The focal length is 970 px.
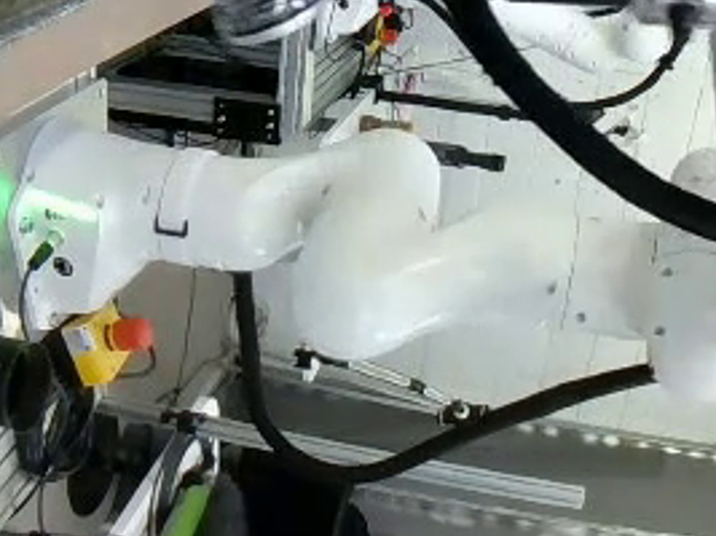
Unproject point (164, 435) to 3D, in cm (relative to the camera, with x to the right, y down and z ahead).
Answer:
(-25.0, 21.4, 122.0)

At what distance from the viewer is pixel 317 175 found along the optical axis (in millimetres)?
908

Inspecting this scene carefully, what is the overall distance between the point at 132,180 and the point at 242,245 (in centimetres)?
12.3

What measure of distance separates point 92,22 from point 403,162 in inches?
12.23

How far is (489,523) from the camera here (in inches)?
143.85

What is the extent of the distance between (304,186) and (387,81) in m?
1.836

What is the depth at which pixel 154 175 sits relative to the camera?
905 millimetres

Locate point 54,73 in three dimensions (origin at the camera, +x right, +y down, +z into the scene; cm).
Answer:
(-22.1, -13.9, 67.2)

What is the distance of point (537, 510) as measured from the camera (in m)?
3.742

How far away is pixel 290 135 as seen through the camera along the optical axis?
2070mm

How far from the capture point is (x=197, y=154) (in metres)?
0.934

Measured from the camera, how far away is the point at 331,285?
0.821m

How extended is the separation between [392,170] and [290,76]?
1197 mm

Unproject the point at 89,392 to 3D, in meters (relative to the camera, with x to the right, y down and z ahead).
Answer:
(-0.306, 0.141, 1.073)

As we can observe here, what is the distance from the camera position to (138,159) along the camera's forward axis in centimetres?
91.9

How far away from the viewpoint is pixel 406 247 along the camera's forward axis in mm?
821
